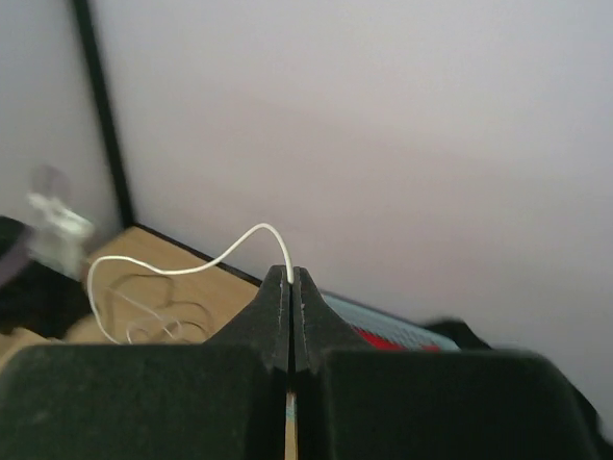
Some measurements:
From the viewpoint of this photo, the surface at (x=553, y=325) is 61.4 centimetres away.
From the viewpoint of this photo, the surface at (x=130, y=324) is 76.3 centimetres away.
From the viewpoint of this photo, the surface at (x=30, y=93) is 71.9 centimetres away.
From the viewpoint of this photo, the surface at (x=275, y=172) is 73.2 centimetres away.
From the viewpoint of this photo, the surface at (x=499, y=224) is 57.7 centimetres away.
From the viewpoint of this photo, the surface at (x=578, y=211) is 51.6 centimetres away.
